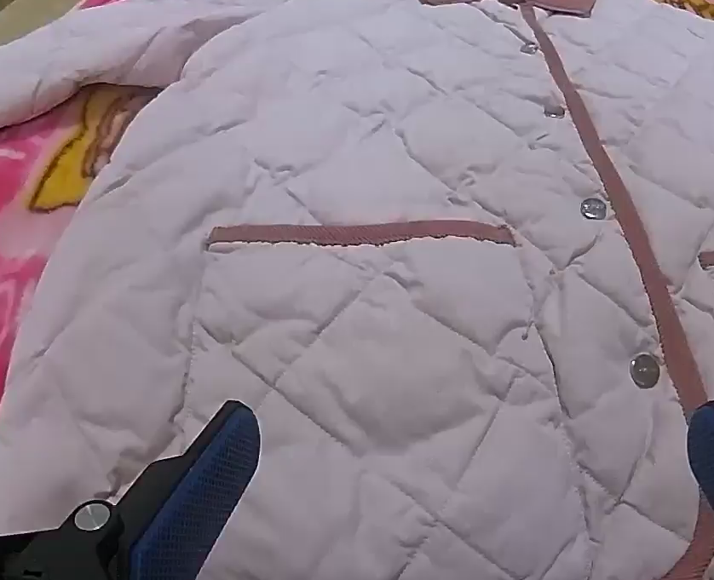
The pale pink quilted jacket located at (403,232) is how far from the spot at (222,451)?
Answer: 0.159 m
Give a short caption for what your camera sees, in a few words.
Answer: Quilted jacket laid out flat
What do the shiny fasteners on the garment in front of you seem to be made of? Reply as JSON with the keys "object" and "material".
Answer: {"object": "fasteners", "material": "metal"}
Range to the pale pink quilted jacket located at (403,232)?
Answer: 0.241 m
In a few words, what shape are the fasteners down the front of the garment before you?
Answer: Round
